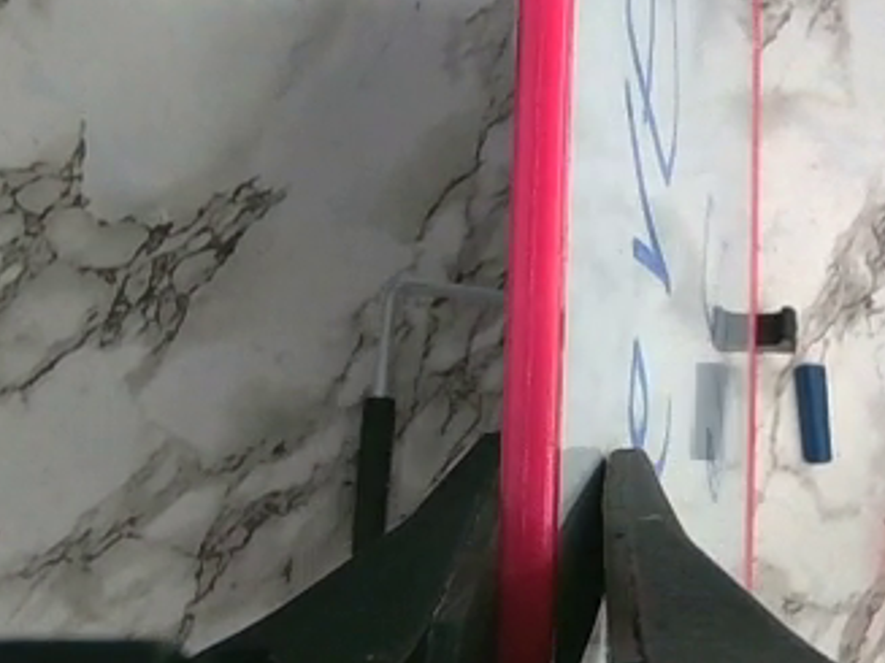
Q1. depth of the black grip
(in cm)
A1. 33.5

Q2. From the wrist camera, does the black grip show up left or right of the gripper?
A2. left

